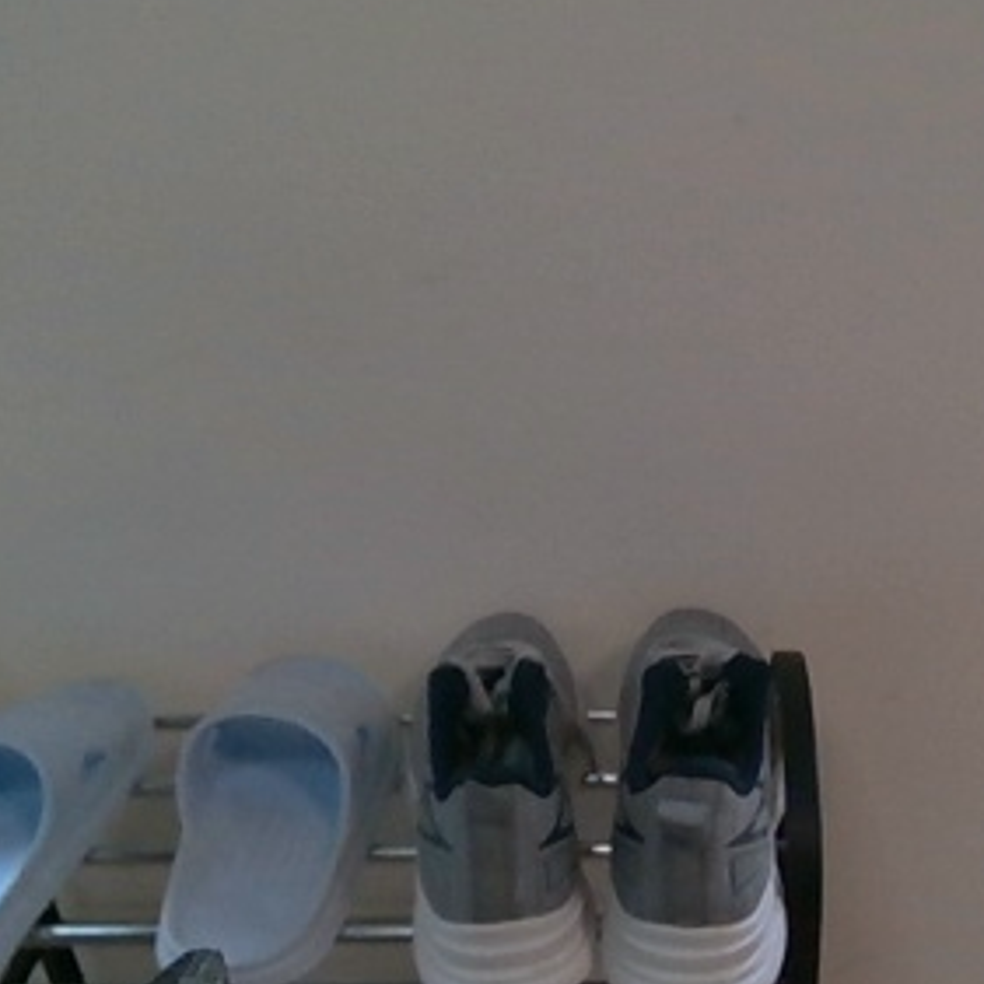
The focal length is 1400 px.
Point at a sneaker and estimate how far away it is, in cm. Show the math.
Location: (695, 915)
Endpoints: (618, 808), (779, 808)
Apparent size = 779 − 618 = 161 px
Actual size ≈ 6.8 cm
Distance = focal length × actual size ÷ apparent size = 1400 × 6.8 ÷ 161 = 59.1 cm
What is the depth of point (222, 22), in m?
0.548
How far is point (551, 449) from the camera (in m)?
0.641
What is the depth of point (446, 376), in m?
0.626
